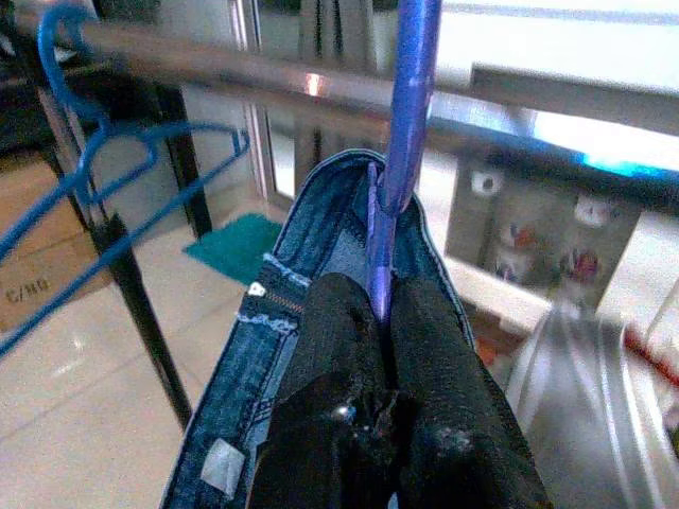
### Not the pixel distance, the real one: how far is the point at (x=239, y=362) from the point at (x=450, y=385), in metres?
0.16

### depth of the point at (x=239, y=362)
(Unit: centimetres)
20

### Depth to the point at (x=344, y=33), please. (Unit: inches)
38

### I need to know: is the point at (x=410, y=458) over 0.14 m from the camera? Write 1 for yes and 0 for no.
0

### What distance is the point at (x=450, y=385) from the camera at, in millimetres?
62

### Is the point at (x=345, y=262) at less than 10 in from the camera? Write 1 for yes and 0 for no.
1

